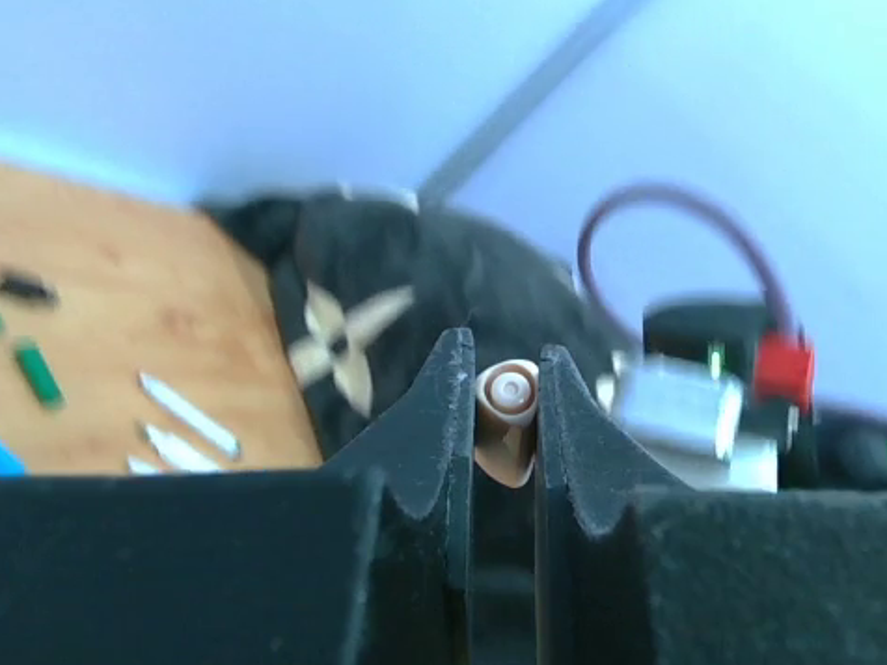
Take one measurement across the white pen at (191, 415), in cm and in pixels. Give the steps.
Physical span: about 8.5 cm
Edges: (139, 375), (239, 452)
Span in pixels = sqrt((239 - 139)^2 + (452 - 375)^2) = 126 px
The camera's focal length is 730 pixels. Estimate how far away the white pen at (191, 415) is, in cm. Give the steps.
Depth = focal length * physical span / span in pixels = 730 * 8.5 / 126 = 49.2 cm
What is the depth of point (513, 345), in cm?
57.5
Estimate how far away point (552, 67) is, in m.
0.931
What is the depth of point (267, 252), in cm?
72.2
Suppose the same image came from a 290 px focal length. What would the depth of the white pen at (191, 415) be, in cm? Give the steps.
Depth = focal length * physical span / span in pixels = 290 * 8.5 / 126 = 19.6 cm
